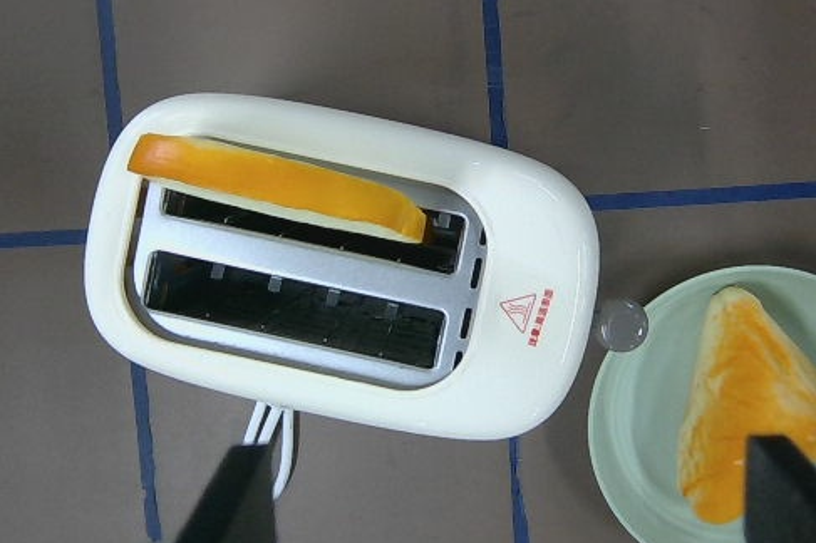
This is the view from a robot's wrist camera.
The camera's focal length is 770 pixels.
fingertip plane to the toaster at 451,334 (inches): 6.8
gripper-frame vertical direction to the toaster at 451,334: down
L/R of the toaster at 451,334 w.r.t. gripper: left
